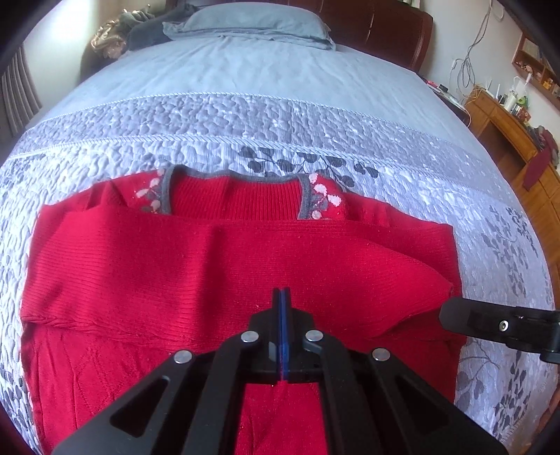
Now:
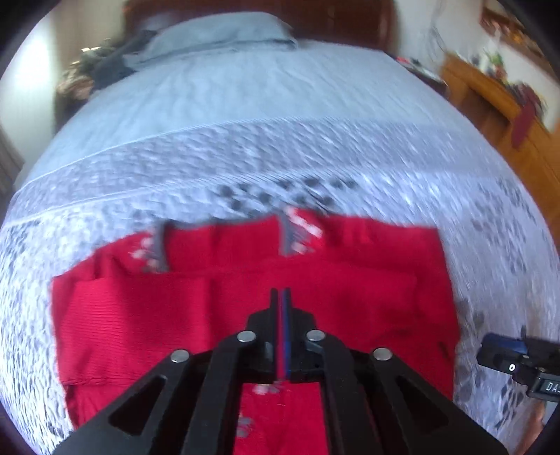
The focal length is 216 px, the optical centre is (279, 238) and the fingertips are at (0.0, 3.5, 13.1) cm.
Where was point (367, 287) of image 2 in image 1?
[382, 267]
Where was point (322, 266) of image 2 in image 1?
[338, 237]
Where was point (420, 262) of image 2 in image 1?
[434, 254]
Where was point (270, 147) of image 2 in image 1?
[297, 123]
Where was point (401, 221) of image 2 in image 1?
[418, 215]
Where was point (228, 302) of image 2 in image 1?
[232, 256]
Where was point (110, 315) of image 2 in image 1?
[95, 250]
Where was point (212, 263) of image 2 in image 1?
[220, 213]
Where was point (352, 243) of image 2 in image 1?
[371, 222]
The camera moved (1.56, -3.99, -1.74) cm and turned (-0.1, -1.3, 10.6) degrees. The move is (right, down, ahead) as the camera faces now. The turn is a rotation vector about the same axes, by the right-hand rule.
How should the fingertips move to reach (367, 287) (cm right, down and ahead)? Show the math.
Match in image 1: (382, 267)
Lens distortion: too large to triangulate
Depth by eye ≈ 19.6 cm
Right of the camera ≈ 8.7 cm
Down from the camera ≈ 4.9 cm
Offset = (right, down, depth) - fingertips = (8.7, 4.9, 19.6) - (0.0, 3.5, 13.1) = (8.7, 1.4, 6.5) cm
If I closed now, would that point be between the fingertips? no
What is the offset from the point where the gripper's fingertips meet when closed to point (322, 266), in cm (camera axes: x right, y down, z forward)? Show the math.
Match in image 1: (338, 237)
Lens distortion: small
With the camera's turn undone = (338, 237) rotated by (0.1, 1.3, -10.6) degrees = (342, 225)
Disparity in y = 225 - 266 = -41 px
Pixels from centre = 225 - 238 = -13 px
Depth = (focal length × move down - pixels from centre × move ahead) / disparity = (216 × (-3.99) - (-13) × (-1.74)) / (-41) = (-861.84 - 22.62) / (-41) = -884.46 / (-41) = 21.6 cm
Right of the camera = (x - centre x) × depth / focal length = (322 - 279) × 21.6 / 216 = 4.3 cm
Down from the camera = (y - centre y) × depth / focal length = (266 - 238) × 21.6 / 216 = 2.8 cm
Offset = (right, down, depth) - fingertips = (4.3, 2.8, 21.6) - (0.0, 3.5, 13.1) = (4.3, -0.7, 8.5) cm
If I closed now, would that point be between the fingertips? no
